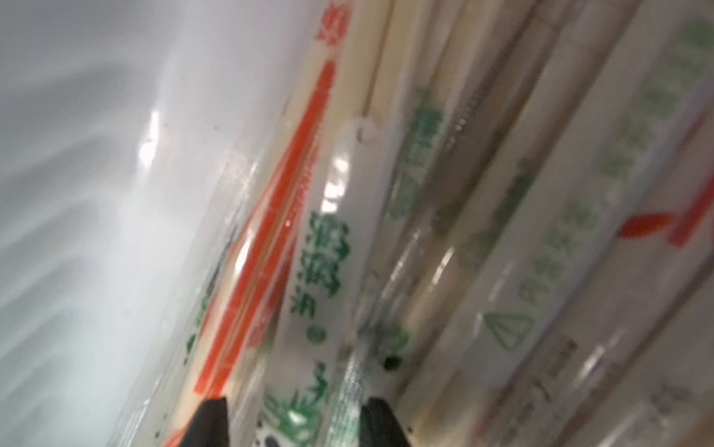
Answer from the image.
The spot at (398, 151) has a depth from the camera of 3.4 inches.
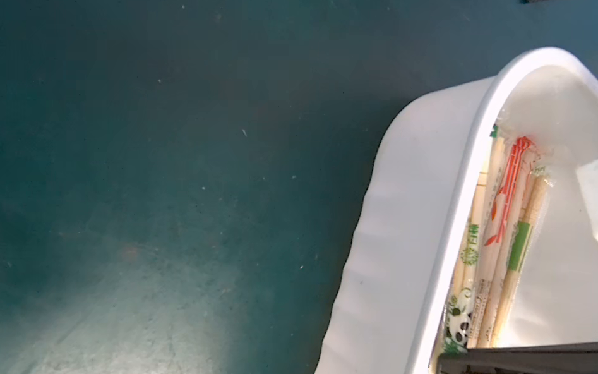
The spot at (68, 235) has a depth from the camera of 5.3 inches.
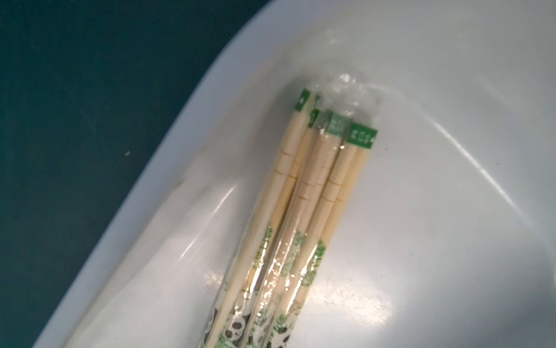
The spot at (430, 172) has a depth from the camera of 4.5 inches.
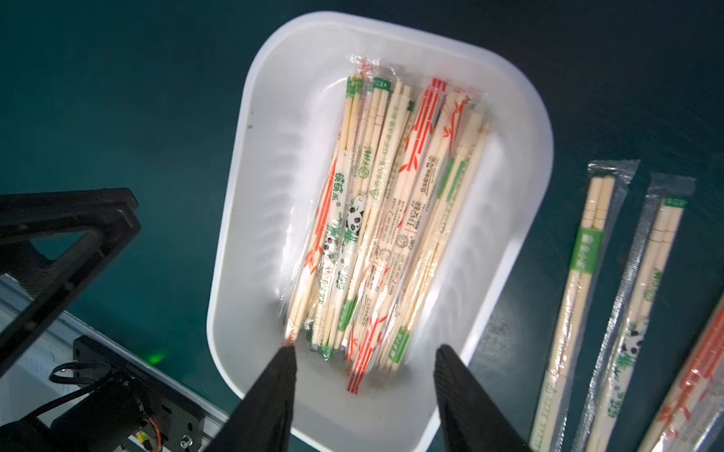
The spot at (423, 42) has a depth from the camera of 5.3 inches.
